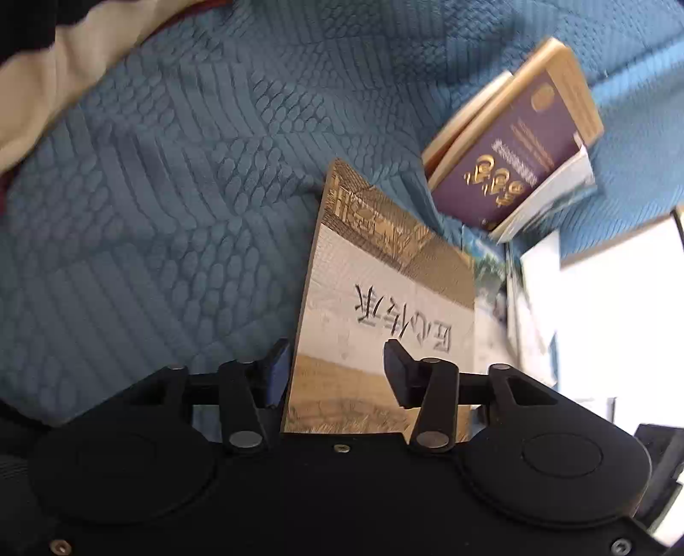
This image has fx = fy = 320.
**How far is the blue quilted bedspread near 150,193 from where the picture was taken, in inches? Tell me briefly.**
About 5.7 inches.

**Check which of pixel 360,246 and the cream-edged volume near 466,116 is farther from the camera. Answer in a sentence.**
The cream-edged volume near 466,116 lies farther out.

**What's nearer the camera in this picture, pixel 81,150 or pixel 293,52? Answer in a sentence.**
That's pixel 81,150.

**Which object, pixel 431,43 or pixel 181,127, has more distance to the camera? Tell me briefly.**
Probably pixel 431,43.

**What's the camera's distance to pixel 108,119, in inches? Tell me briefly.**
Maybe 5.2 inches.

**Where along the depth axis is pixel 340,151, counting from the camera, in inches? Tell me briefly.**
9.6 inches.

**Based on this photo, what's the distance between the blue quilted bedspread near 150,193 and the cream-edged volume near 466,116, in inches? Tell me briefly.**
Somewhere around 10.7 inches.

**Find the distance between pixel 431,43 and pixel 360,246. Use inches. Tell me briefly.**
roughly 9.7 inches

